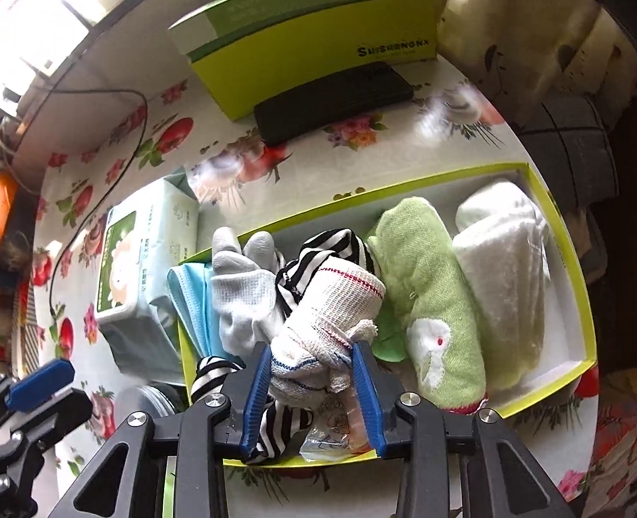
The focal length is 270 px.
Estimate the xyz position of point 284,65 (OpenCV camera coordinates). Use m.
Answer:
(-0.034, -0.208, 0.229)

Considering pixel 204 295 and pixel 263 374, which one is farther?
pixel 204 295

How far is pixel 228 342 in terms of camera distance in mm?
153

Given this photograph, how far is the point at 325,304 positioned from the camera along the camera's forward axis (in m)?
0.123

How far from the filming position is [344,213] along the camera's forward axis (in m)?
0.177

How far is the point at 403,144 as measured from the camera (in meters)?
0.212

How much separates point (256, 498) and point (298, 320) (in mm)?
171

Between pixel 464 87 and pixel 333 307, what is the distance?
283 mm

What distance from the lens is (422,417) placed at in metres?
0.066

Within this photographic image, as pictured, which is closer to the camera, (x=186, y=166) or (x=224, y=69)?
(x=224, y=69)

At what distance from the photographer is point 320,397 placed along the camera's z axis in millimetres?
124

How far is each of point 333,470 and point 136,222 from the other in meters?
0.240

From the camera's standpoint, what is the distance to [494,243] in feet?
0.329

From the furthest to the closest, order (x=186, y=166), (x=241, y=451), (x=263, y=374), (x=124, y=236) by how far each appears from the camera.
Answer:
(x=186, y=166)
(x=124, y=236)
(x=263, y=374)
(x=241, y=451)

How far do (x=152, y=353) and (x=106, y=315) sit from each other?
0.048m

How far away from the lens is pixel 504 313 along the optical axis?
10.5 cm

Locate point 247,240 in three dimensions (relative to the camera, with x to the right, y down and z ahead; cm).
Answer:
(-4.8, -1.3, 17.7)
